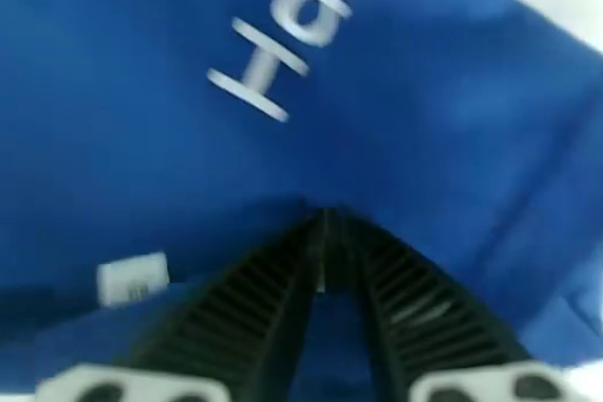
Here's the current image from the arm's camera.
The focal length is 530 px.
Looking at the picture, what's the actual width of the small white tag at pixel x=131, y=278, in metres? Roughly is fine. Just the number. 0.01
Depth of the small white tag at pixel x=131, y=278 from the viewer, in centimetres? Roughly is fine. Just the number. 14
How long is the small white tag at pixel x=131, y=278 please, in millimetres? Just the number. 19
